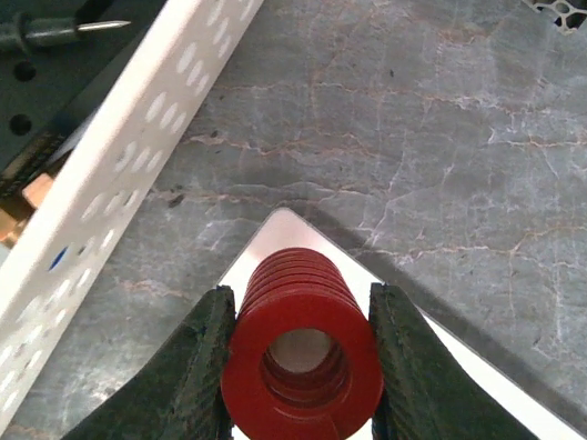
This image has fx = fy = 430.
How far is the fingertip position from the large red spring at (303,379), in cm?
1.1cm.

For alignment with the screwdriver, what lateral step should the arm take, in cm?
For the screwdriver: 8.4cm to the left.

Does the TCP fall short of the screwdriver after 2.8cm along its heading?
Yes

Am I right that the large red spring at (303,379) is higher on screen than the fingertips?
No.

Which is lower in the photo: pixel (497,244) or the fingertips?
In the photo, the fingertips appear lower than pixel (497,244).

